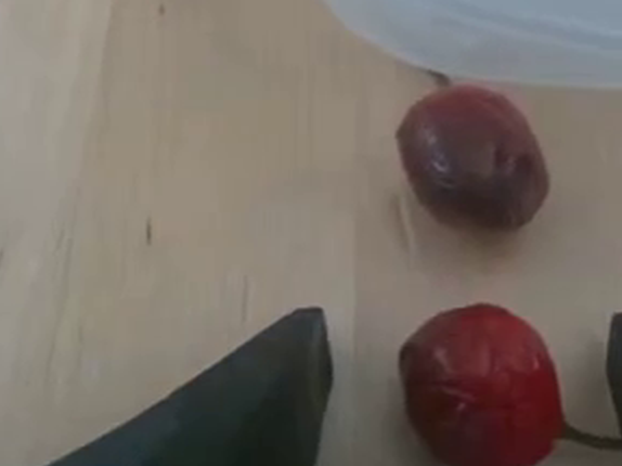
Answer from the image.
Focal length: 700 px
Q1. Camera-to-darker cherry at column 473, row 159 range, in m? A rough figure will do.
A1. 0.11 m

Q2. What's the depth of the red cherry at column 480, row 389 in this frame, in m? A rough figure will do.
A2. 0.09 m

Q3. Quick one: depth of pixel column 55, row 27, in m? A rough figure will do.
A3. 0.14 m

